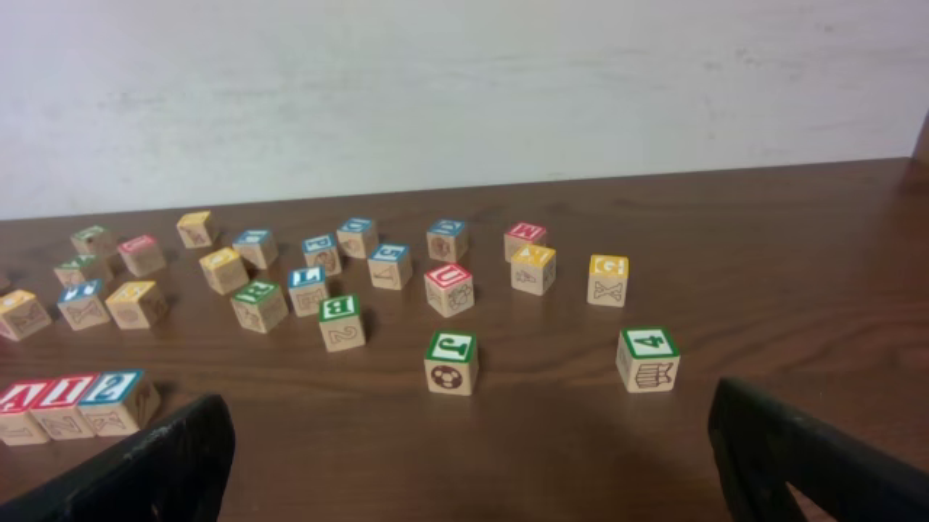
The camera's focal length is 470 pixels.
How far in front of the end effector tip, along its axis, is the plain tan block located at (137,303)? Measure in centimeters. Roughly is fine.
27 cm

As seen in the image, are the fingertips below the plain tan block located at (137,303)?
yes

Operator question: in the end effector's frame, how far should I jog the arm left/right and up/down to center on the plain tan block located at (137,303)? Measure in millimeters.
left by 275 mm, then down by 128 mm

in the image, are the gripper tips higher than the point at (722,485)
yes

